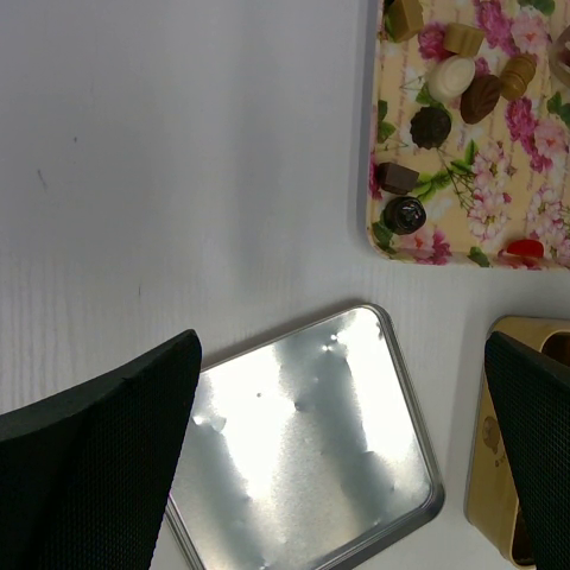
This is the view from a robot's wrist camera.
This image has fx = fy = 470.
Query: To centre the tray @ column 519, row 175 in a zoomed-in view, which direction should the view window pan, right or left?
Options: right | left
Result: right
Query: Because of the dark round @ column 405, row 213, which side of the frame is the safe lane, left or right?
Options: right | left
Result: left
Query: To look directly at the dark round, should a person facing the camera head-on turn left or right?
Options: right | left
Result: left
